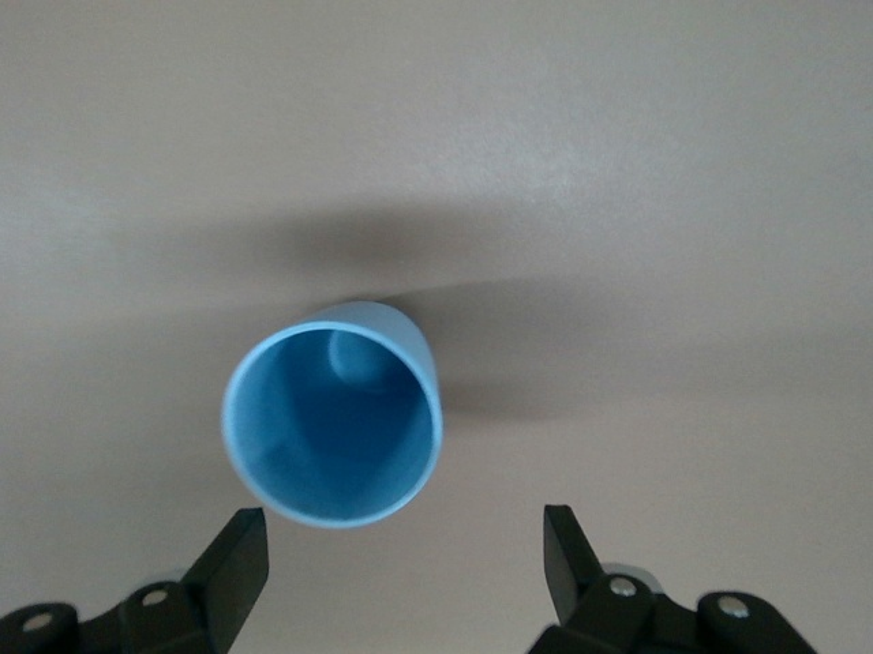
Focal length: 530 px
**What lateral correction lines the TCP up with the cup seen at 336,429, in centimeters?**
Left 4.0 centimeters.

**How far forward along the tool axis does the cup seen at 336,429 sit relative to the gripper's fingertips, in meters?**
Roughly 0.099 meters.

